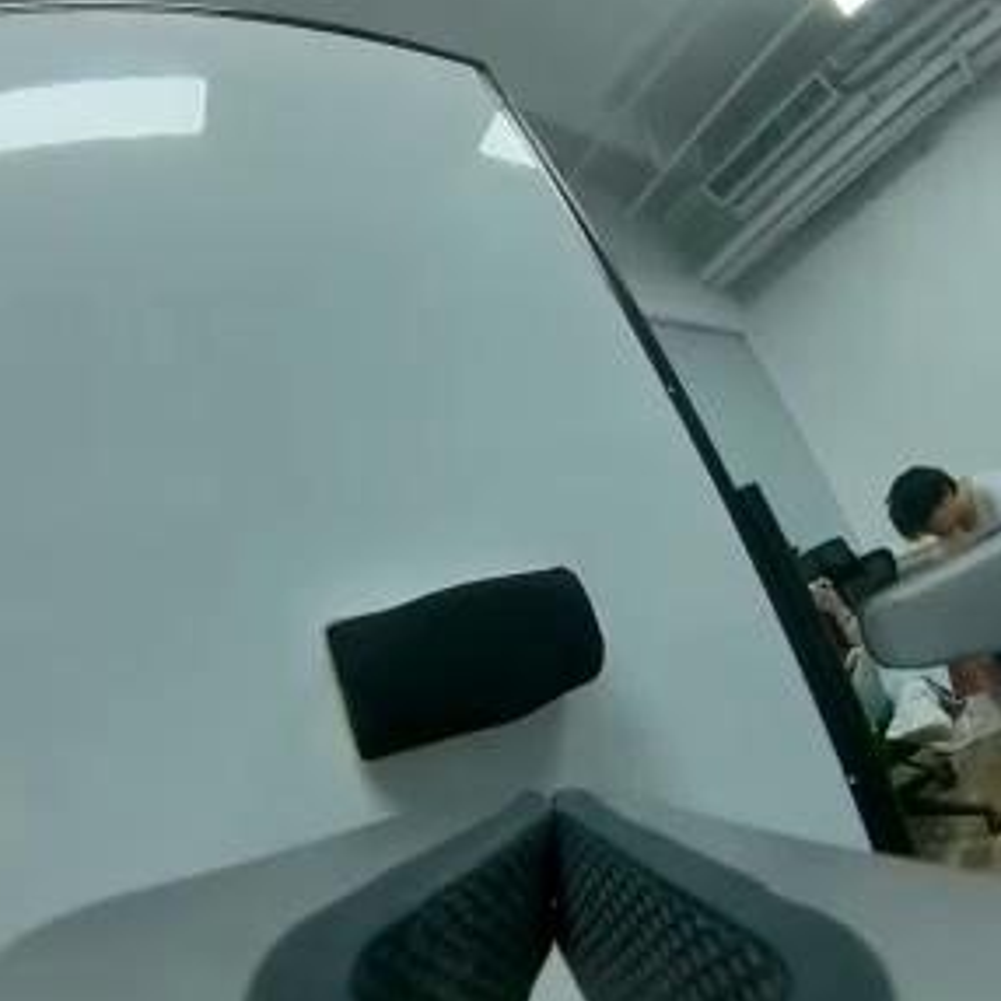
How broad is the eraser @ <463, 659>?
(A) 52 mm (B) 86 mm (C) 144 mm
(A) 52 mm
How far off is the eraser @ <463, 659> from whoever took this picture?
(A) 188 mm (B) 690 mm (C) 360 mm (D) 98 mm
(A) 188 mm
